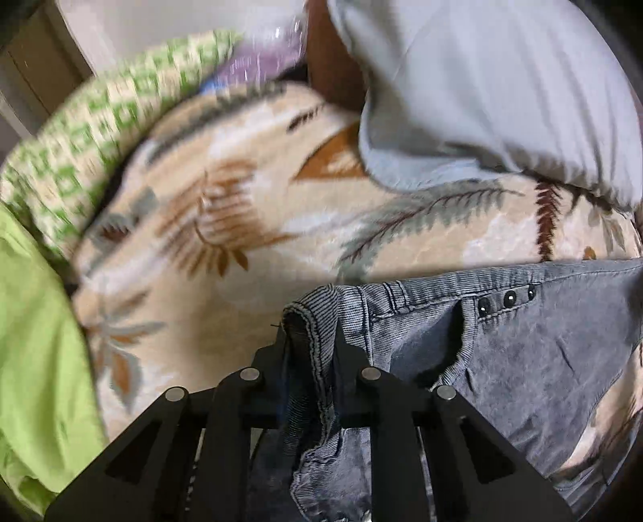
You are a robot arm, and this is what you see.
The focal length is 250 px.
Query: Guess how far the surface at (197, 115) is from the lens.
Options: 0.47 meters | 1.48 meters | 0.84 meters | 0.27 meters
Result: 0.27 meters
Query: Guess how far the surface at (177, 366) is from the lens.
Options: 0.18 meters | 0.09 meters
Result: 0.18 meters
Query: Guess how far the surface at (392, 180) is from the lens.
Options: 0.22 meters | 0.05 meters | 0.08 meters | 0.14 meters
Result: 0.22 meters
